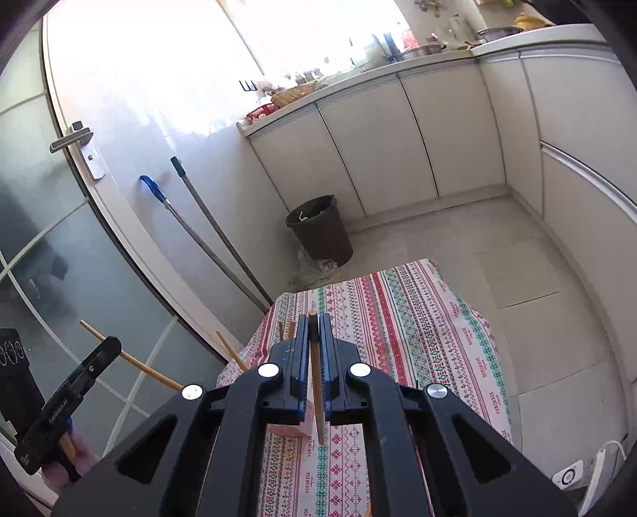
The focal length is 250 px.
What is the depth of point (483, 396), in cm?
26.9
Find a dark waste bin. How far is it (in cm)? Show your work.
Position in the image: (321, 234)
Endpoints: (300, 241), (344, 226)
Apparent size = sqrt((344 - 300)^2 + (241 - 226)^2) = 46 px
Actual size ≈ 21.4 cm
Depth = focal length * actual size / apparent size = 250 * 21.4 / 46 = 116.3 cm
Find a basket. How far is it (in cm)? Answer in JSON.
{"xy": [288, 96], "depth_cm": 103.0}
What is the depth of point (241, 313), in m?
0.86
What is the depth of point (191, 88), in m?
0.79
